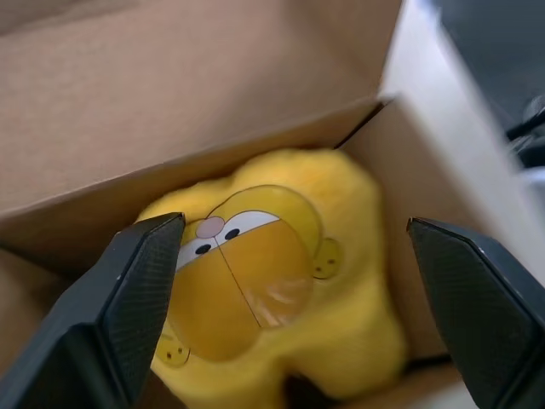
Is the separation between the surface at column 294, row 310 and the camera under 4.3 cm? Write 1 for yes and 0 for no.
0
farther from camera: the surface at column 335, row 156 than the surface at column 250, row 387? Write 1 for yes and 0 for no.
1
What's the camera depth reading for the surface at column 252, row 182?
In this image, the depth of the surface at column 252, row 182 is roughly 11.5 cm.
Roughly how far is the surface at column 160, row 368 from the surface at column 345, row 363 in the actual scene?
The direct distance between the surface at column 160, row 368 and the surface at column 345, row 363 works out to 5.6 cm.
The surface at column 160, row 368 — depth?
The range from the camera to the surface at column 160, row 368 is 9.7 cm.
